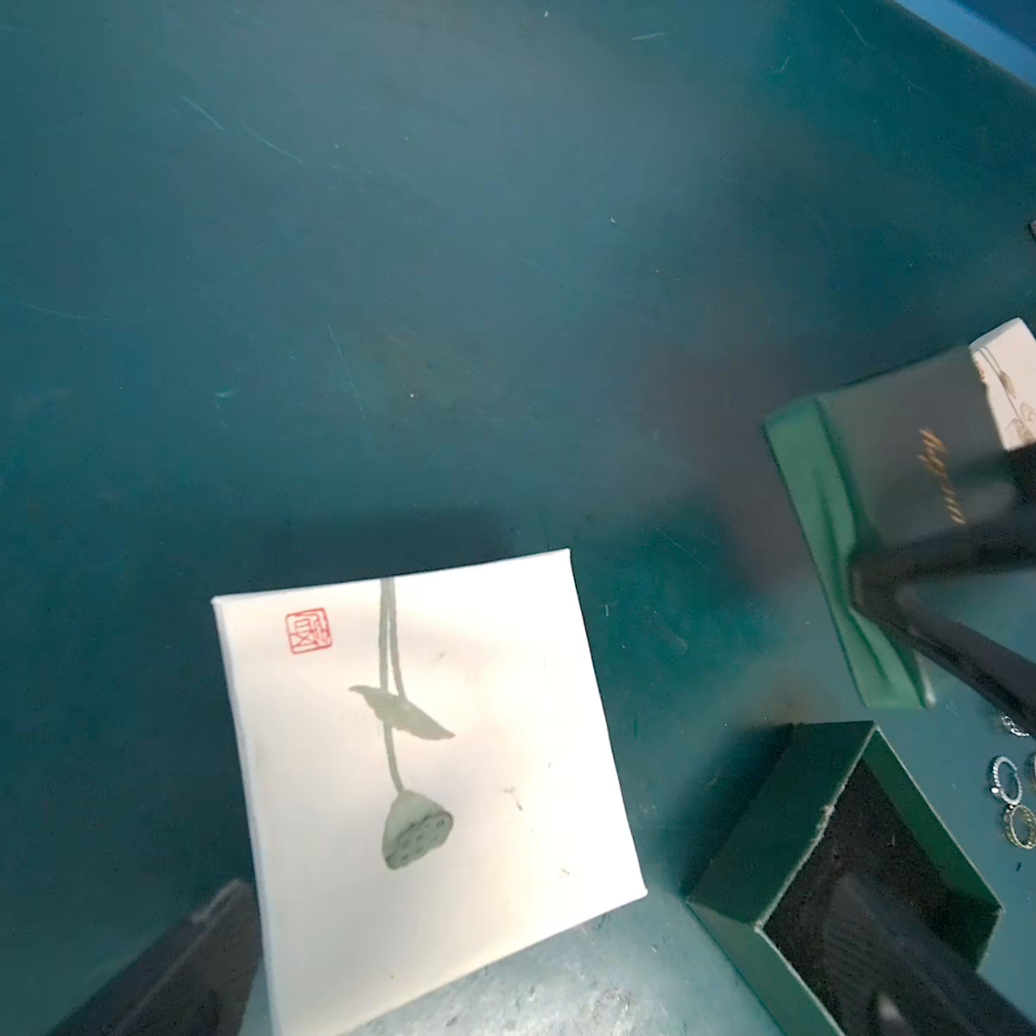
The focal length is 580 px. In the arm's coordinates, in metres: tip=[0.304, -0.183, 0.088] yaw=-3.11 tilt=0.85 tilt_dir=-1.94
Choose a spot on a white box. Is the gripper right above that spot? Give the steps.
White box: pixel (411, 882)
Spot straight below the gripper: (472, 837)
Error right in the image: about -0.013 m
Error up in the image: about -0.008 m
Image right, in the arm's axes = (cos(yaw), sin(yaw)) = (cos(-3.11), sin(-3.11)) = (-1.000, -0.032)
Image up, in the arm's axes = (-sin(yaw), cos(yaw)) = (0.032, -1.000)
Move = error right * image right + error up * image up = -0.013 * (-1.000, -0.032) + (-0.008) * (0.032, -1.000) = (0.013, 0.008) m
Target = tip + move = (0.304, -0.183) + (0.013, 0.008) = (0.317, -0.175) m
Length of the move = sqrt(0.013^2 + 0.008^2) = 0.015 m
Lined up (within 0.02 m)? 0.015 < 0.02, so yes
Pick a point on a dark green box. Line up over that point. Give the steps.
Dark green box: pixel (773, 839)
Spot straight below the gripper: (472, 837)
Error right in the image: about 0.104 m
Error up in the image: about -0.009 m
Image right, in the arm's axes = (cos(yaw), sin(yaw)) = (cos(-3.11), sin(-3.11)) = (-1.000, -0.032)
Image up, in the arm's axes = (-sin(yaw), cos(yaw)) = (0.032, -1.000)
Move = error right * image right + error up * image up = 0.104 * (-1.000, -0.032) + (-0.009) * (0.032, -1.000) = (-0.104, 0.006) m
Target = tip + move = (0.304, -0.183) + (-0.104, 0.006) = (0.200, -0.177) m
Length of the move = sqrt((-0.104)^2 + 0.006^2) = 0.104 m
Lined up to begin with (within 0.02 m)? 0.104 >= 0.02, so no
